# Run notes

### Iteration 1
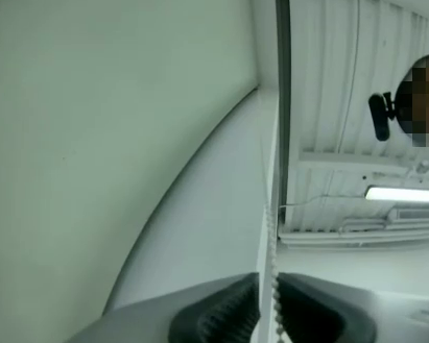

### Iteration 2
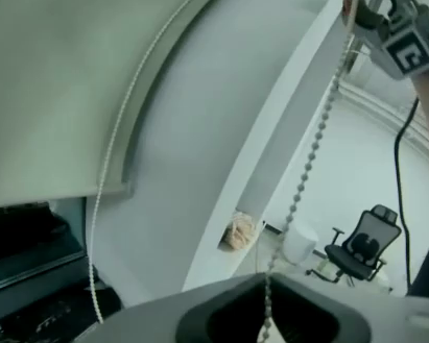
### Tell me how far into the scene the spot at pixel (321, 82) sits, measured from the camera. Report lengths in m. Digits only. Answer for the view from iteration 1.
1.05

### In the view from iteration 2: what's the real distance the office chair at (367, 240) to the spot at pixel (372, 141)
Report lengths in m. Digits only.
1.53

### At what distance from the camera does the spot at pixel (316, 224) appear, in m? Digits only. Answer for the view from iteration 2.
2.01

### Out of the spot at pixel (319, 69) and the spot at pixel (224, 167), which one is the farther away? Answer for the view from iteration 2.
spot at pixel (319, 69)

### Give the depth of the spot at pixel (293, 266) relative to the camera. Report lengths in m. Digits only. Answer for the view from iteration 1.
1.86

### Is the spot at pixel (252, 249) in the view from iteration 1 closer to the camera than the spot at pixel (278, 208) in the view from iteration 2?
Yep

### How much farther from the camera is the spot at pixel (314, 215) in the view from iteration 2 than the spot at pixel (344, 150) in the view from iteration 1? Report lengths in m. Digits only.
0.75

